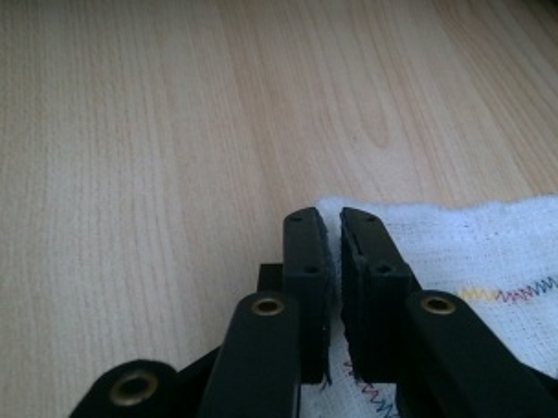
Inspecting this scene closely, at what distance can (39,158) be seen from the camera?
119 mm

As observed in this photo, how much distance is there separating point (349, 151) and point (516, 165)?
62 millimetres

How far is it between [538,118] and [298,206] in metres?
0.10

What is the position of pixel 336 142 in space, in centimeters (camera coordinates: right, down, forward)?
(2.0, -2.3, 13.4)

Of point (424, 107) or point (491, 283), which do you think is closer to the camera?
point (491, 283)

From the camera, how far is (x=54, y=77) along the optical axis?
13.2cm

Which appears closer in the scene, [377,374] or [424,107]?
[377,374]

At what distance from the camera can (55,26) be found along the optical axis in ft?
0.46

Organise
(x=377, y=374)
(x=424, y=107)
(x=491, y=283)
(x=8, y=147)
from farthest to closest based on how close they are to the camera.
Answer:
(x=424, y=107) > (x=8, y=147) > (x=491, y=283) > (x=377, y=374)

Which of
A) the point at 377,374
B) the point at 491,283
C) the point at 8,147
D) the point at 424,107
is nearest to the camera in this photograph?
the point at 377,374

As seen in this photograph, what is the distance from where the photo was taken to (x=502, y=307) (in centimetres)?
9.5

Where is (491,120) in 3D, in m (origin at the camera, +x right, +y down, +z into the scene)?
(0.080, -0.034, 0.147)

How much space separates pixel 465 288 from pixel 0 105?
144 millimetres

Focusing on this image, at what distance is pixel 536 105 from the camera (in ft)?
0.50

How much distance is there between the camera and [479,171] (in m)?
0.14

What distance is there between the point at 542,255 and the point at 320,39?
0.11 meters

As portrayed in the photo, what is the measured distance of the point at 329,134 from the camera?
0.444 feet

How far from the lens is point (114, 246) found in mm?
112

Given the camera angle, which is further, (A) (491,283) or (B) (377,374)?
(A) (491,283)

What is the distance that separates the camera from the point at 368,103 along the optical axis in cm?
14.3

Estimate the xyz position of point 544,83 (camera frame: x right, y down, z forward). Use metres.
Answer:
(0.109, -0.052, 0.159)

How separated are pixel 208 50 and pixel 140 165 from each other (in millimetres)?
52
